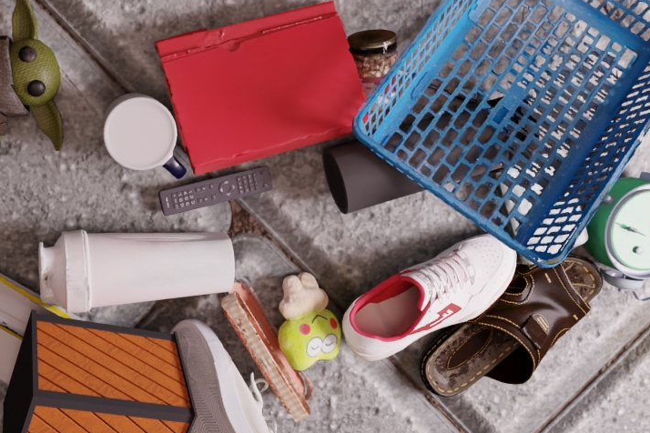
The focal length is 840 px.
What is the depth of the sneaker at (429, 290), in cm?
100.1
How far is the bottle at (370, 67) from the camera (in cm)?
97.4
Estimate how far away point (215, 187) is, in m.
0.995
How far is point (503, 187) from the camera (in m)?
1.019
